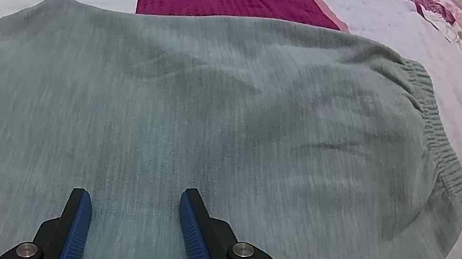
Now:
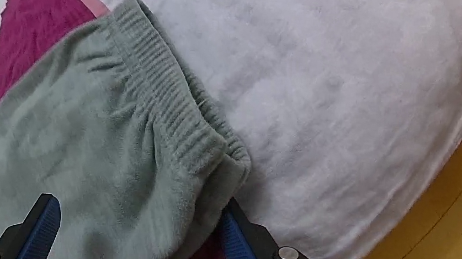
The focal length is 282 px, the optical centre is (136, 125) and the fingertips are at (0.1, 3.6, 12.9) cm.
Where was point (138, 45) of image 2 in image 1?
[432, 110]
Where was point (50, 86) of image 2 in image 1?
[341, 64]
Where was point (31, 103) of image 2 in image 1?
[309, 57]
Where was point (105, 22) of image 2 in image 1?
[405, 64]
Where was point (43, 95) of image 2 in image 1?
[334, 60]
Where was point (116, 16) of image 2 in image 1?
[417, 71]
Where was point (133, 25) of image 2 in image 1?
[428, 91]
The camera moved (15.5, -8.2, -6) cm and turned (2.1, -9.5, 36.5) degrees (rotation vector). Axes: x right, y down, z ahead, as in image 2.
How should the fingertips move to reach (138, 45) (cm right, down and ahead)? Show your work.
In image 1: (432, 110)
Lens distortion: too large to triangulate
Depth ≈ 13.6 cm
Right of the camera = (x − centre x) × depth ÷ focal length = (138 − 136) × 13.6 ÷ 282 = 0.1 cm
Down from the camera = (y − centre y) × depth ÷ focal length = (45 − 125) × 13.6 ÷ 282 = -3.9 cm
From the fingertips = (right, down, depth) − fingertips = (0.1, -3.9, 13.6) − (0.1, 3.6, 12.9) = (0.0, -7.5, 0.7) cm
Between the fingers? no
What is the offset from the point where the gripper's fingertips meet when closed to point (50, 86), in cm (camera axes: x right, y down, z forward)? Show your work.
In image 1: (341, 64)
Lens distortion: too large to triangulate
Depth ≈ 17.4 cm
Right of the camera ≈ -5.5 cm
Down from the camera ≈ -2.5 cm
From the fingertips = (right, down, depth) − fingertips = (-5.5, -2.5, 17.4) − (0.1, 3.6, 12.9) = (-5.6, -6.1, 4.5) cm
Between the fingers? no
